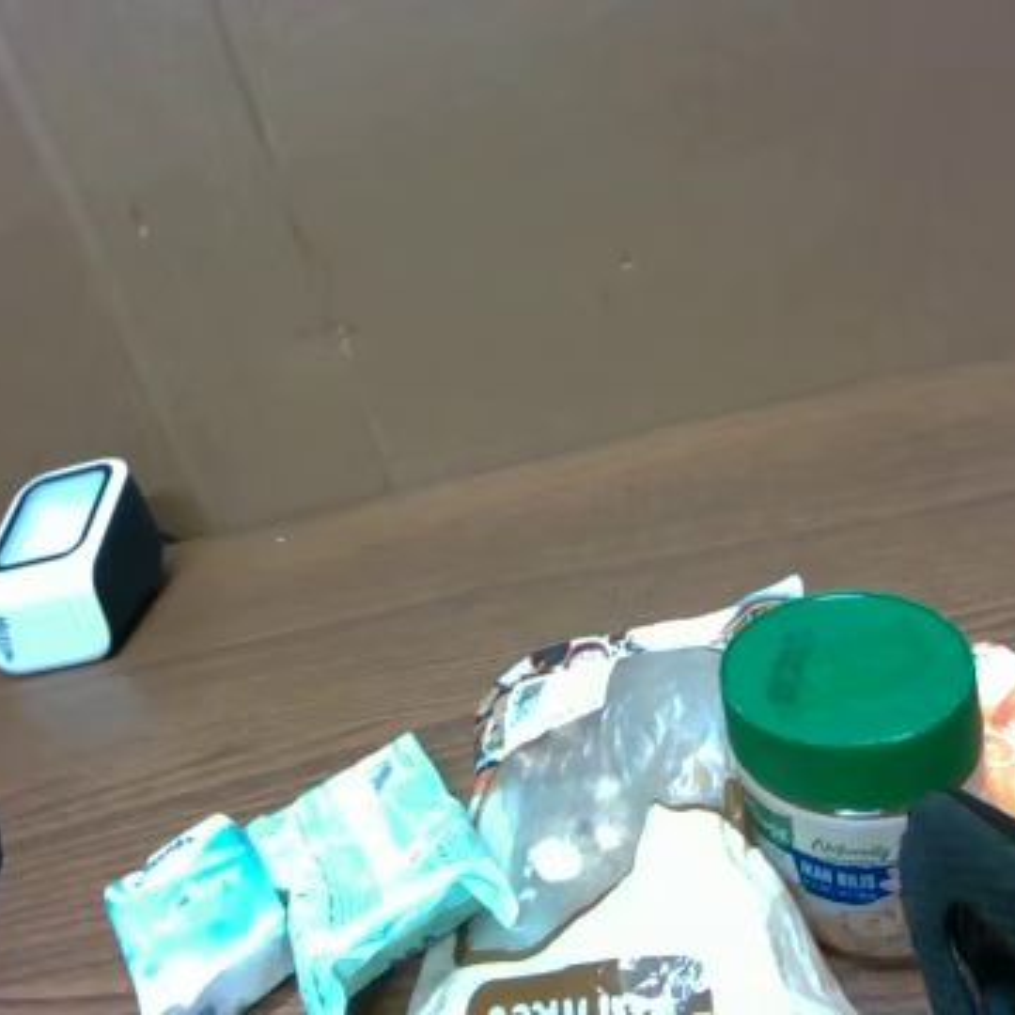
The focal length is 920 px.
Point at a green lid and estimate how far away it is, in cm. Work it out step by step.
Location: (852, 706)
Edges: (726, 702), (976, 702)
Size in pixels = 976 - 726 = 250 px
Physical size ≈ 6.0 cm
Depth = focal length * physical size / size in pixels = 920 * 6.0 / 250 = 22.1 cm
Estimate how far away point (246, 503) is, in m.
0.676
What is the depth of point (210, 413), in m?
0.646
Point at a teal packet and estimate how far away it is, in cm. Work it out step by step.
Location: (376, 855)
Edges: (288, 918), (468, 824)
Size in pixels = sqrt((468 - 288)^2 + (918 - 824)^2) = 203 px
Physical size ≈ 6.6 cm
Depth = focal length * physical size / size in pixels = 920 * 6.6 / 203 = 29.9 cm
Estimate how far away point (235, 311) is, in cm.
60.9
